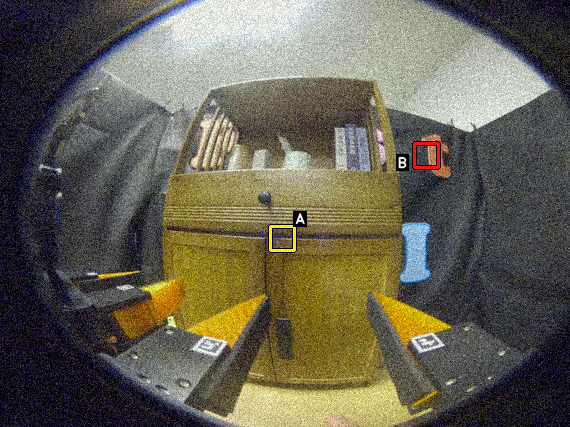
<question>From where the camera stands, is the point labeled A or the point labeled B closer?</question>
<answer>point labeled A</answer>
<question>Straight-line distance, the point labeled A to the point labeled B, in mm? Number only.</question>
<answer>988</answer>
